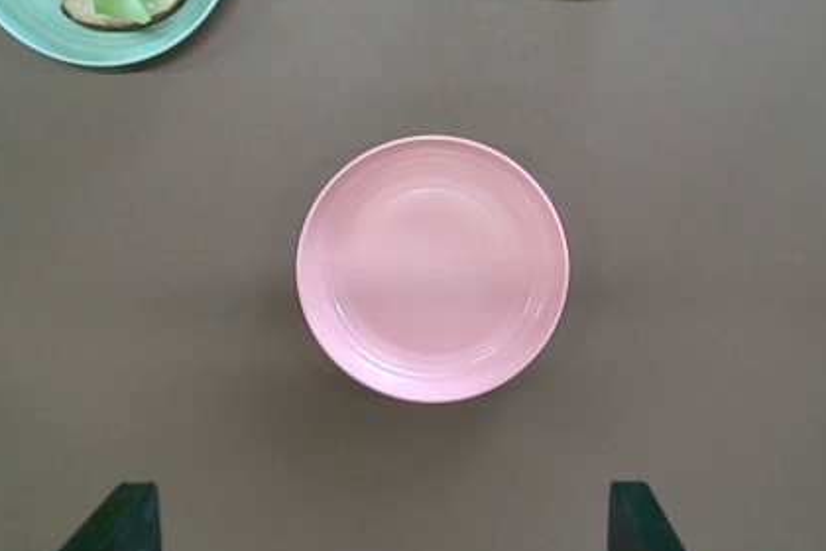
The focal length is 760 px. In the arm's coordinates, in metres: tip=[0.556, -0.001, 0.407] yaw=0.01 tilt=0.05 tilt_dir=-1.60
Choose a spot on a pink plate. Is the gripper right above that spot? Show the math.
Pink plate: at (431, 246)
Going straight down, the gripper lands at: (422, 216)
Error right in the picture ≈ 0.007 m
Error up in the picture ≈ -0.023 m
Picture right, in the arm's axes = (cos(yaw), sin(yaw)) = (cos(0.01), sin(0.01)) = (1.000, 0.010)
Picture up, in the arm's axes = (-sin(yaw), cos(yaw)) = (-0.010, 1.000)
Move = error right · picture right + error up · picture up = 0.007 · (1.000, 0.010) + (-0.023) · (-0.010, 1.000) = (0.007, -0.023) m
Goal = tip + move = (0.556, -0.001) + (0.007, -0.023) = (0.563, -0.024) m
Distance to move = √(0.007² + (-0.023)²) = 0.024 m
Lined up (within 0.02 m)? 0.024 ≥ 0.02, so no
